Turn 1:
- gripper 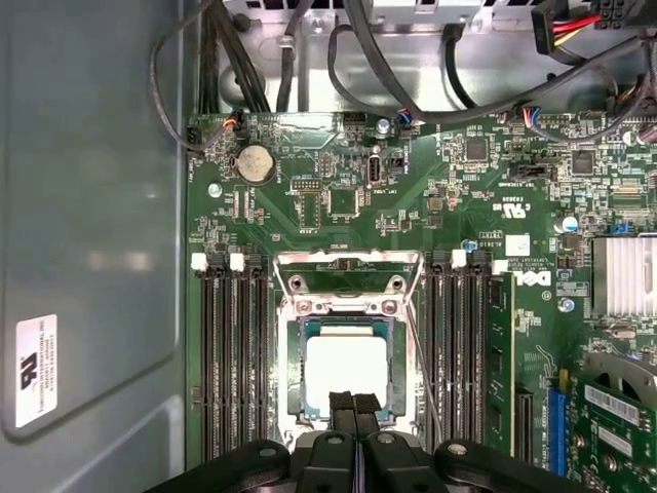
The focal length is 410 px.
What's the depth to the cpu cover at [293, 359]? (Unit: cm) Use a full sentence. The cpu cover at [293, 359] appears at a camera distance of 22.5 cm.
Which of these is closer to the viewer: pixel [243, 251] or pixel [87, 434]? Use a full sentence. Out of pixel [243, 251] and pixel [87, 434], closest to the camera is pixel [87, 434].
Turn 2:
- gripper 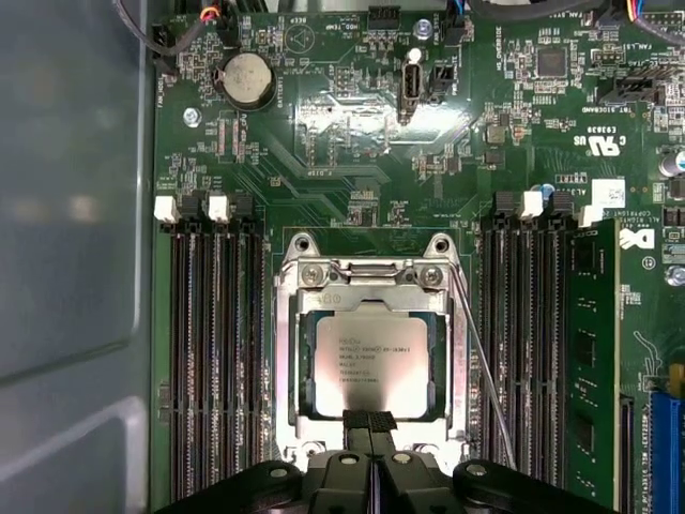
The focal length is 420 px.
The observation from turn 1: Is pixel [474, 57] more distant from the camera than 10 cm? Yep
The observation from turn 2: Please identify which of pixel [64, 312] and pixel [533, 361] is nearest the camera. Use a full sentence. Of pixel [64, 312] and pixel [533, 361], the lower depth value goes to pixel [64, 312].
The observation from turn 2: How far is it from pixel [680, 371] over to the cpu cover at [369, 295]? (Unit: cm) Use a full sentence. The straight-line distance between pixel [680, 371] and the cpu cover at [369, 295] is 11.9 cm.
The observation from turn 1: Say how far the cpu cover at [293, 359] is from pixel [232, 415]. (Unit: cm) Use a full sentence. Taking depth into account, the cpu cover at [293, 359] and pixel [232, 415] are 4.6 cm apart.
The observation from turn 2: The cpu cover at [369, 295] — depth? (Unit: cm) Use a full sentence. The cpu cover at [369, 295] sits 16.4 cm from the camera.
